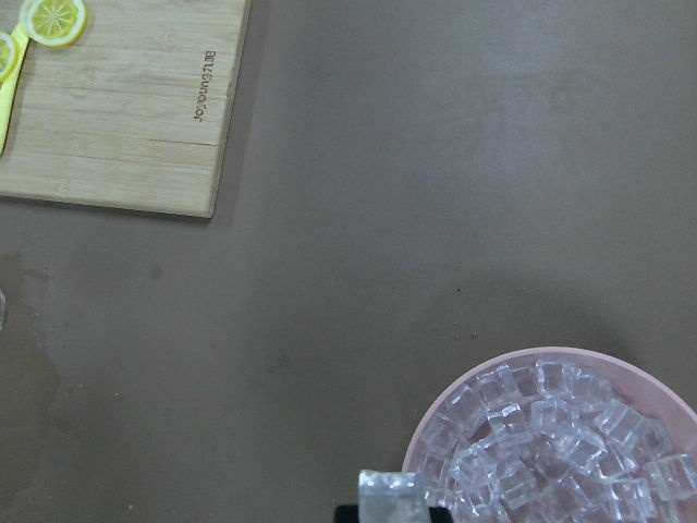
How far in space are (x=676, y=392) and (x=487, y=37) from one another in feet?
1.115

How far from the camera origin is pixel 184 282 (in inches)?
18.02

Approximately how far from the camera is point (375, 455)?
1.356 ft

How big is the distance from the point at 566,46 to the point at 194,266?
1.273 feet

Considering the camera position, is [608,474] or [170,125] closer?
[608,474]

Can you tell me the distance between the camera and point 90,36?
49.4 cm

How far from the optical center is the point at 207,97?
1.533 feet

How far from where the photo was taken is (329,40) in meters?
0.478

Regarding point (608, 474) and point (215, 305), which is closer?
point (608, 474)

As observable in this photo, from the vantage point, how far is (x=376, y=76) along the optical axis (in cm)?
46.6

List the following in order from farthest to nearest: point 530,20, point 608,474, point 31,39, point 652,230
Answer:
1. point 31,39
2. point 530,20
3. point 652,230
4. point 608,474

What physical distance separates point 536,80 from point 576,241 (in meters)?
0.148

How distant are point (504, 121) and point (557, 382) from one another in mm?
230

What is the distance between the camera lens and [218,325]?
448 millimetres

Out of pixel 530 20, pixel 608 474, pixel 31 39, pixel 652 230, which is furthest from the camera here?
pixel 31 39

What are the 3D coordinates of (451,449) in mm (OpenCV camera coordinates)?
(70, 131, 348)

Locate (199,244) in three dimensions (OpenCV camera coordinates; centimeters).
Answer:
(-13.8, -1.4, 46.2)

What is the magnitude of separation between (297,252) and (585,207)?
24.9 centimetres

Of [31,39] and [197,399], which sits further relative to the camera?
[31,39]

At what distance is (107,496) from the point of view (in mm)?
435

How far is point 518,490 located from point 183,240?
34.5 cm

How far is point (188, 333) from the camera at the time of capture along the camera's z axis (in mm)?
450

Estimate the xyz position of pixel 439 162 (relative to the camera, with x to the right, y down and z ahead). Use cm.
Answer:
(7.9, -8.6, 44.6)
